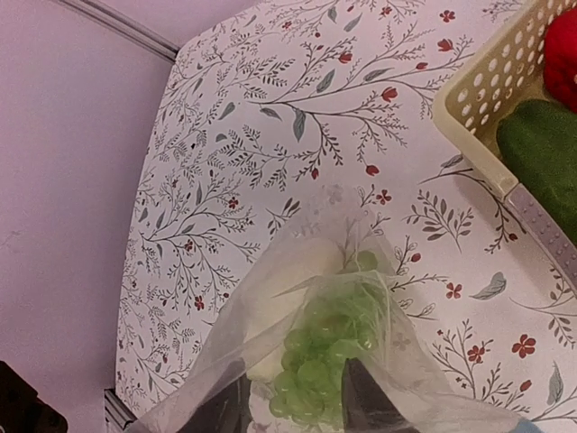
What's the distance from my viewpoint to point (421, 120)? 23.3 cm
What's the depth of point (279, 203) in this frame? 30.4 cm
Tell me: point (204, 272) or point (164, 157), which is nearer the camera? point (204, 272)
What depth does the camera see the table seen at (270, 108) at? 34.0 cm
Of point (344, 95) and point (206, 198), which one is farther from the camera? point (206, 198)
